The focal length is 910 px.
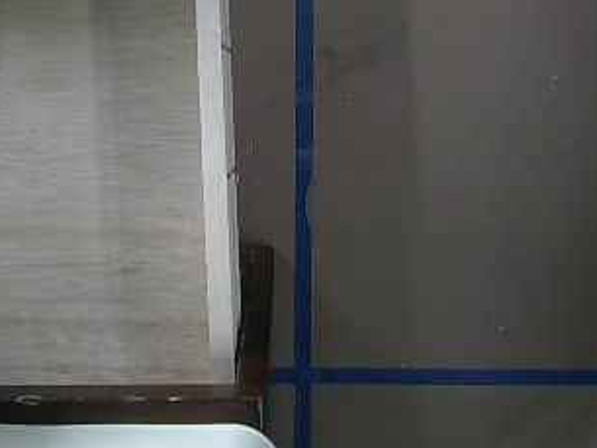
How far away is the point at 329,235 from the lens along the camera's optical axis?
525 mm

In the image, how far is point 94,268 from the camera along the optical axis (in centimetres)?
40.2

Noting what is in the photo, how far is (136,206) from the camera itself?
0.40 meters

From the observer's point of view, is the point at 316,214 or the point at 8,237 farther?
the point at 316,214

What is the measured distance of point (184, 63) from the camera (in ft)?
1.28

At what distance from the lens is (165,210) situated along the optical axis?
39.9 centimetres

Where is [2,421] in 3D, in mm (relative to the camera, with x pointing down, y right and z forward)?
(71, -106, 325)

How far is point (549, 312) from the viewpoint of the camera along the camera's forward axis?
537 mm

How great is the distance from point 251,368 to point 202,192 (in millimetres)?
85

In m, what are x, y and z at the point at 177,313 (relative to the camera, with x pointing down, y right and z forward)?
(0.040, -0.054, 0.406)

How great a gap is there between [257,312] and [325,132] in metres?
0.13

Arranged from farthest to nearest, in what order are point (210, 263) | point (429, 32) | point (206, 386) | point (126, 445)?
point (429, 32)
point (210, 263)
point (206, 386)
point (126, 445)

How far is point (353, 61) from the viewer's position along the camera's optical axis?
1.642 feet

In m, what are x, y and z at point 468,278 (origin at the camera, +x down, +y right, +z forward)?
(0.031, 0.097, 0.532)

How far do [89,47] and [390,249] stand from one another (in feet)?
0.72

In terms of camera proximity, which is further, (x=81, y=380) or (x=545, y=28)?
(x=545, y=28)

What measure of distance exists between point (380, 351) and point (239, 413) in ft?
0.75

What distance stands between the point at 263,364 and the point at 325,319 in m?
0.18

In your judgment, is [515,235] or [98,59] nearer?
[98,59]

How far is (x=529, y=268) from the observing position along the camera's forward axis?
53.1 centimetres

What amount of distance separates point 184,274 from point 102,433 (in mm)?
101

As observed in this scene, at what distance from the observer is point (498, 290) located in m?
0.53

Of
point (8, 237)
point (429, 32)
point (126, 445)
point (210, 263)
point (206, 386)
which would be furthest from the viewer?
point (429, 32)
